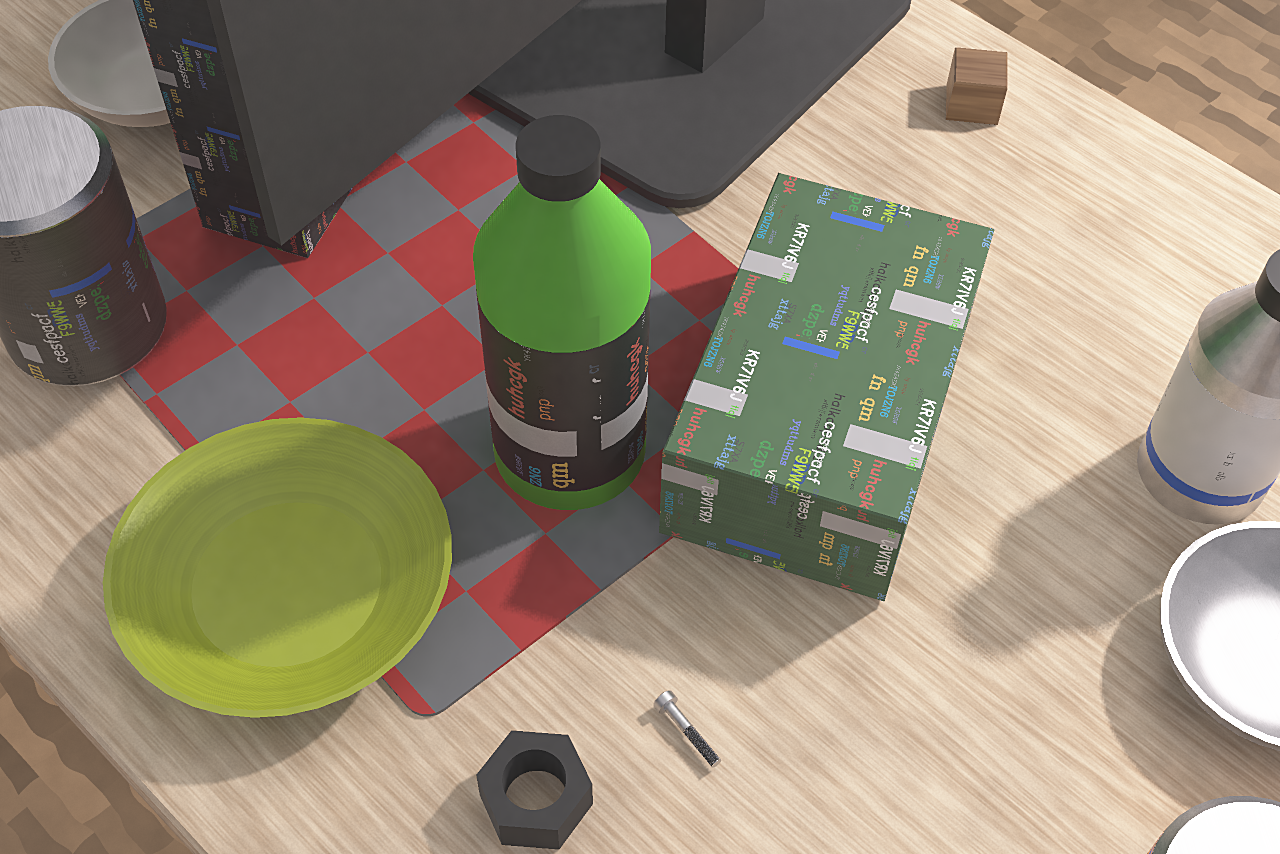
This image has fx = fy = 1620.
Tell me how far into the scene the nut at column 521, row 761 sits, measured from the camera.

63.0 centimeters

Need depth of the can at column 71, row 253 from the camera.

67.3 centimeters

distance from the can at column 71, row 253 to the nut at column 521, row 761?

28.0 centimeters

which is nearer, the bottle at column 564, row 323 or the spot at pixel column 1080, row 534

the bottle at column 564, row 323

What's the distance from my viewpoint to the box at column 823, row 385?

66.9 centimeters

